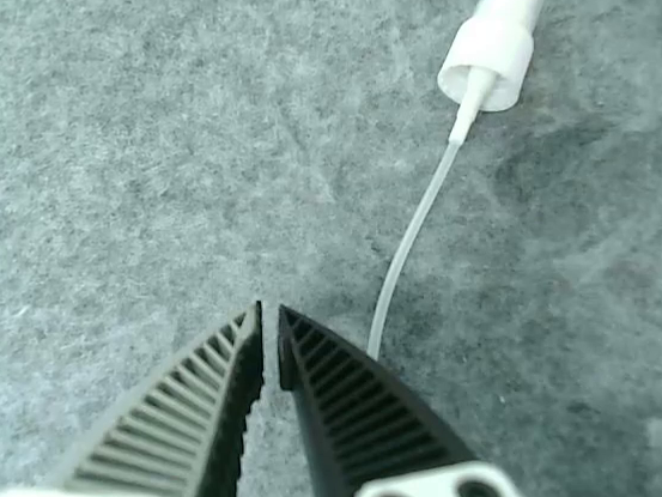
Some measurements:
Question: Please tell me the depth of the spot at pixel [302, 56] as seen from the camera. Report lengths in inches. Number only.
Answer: 6.3

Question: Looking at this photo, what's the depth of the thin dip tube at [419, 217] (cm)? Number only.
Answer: 14.6

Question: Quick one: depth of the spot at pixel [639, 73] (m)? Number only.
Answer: 0.150

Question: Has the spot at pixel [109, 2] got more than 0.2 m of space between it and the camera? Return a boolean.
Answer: False

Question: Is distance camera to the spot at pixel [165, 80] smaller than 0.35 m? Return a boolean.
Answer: True

